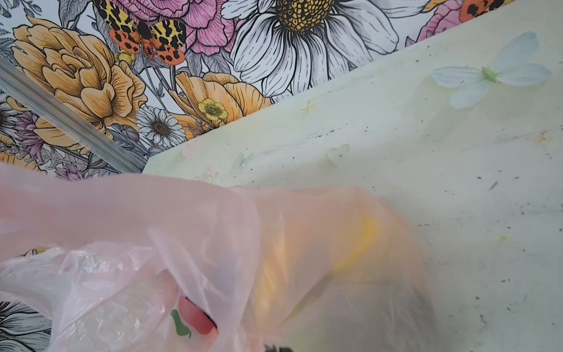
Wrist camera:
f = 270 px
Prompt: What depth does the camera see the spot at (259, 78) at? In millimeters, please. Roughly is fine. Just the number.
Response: 543

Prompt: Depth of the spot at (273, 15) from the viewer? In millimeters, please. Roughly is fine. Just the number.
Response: 455

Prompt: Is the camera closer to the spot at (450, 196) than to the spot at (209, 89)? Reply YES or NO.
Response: YES

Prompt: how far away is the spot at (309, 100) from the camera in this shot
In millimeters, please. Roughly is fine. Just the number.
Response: 506

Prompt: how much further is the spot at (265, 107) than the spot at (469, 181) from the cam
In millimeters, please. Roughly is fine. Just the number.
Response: 312

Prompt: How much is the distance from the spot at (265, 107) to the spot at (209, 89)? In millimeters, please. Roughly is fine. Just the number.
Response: 119

